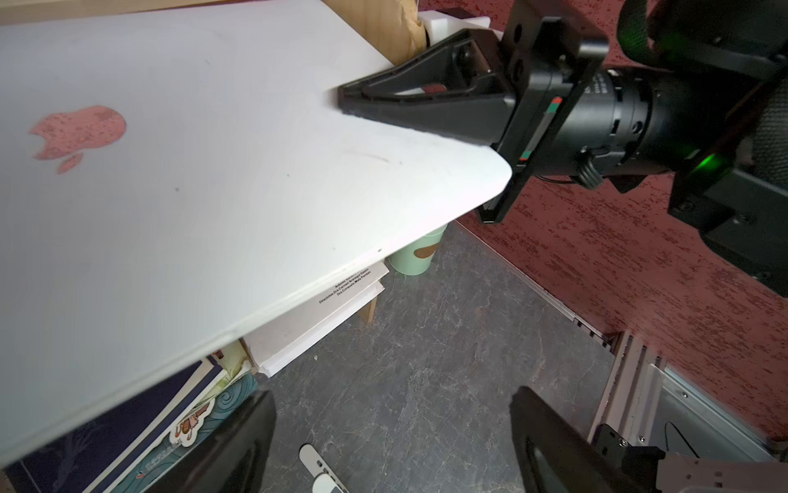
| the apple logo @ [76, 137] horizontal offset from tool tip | Left 137 mm |
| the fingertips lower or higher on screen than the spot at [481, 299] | Lower |
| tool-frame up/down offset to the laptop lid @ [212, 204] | Up 51 mm |
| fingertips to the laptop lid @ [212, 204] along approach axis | 45 mm |
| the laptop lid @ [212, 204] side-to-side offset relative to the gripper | Left 73 mm |
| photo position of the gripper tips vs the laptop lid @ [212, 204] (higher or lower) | Lower |
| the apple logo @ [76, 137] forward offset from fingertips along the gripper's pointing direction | 65 mm |
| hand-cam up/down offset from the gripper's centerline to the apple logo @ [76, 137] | Up 73 mm |
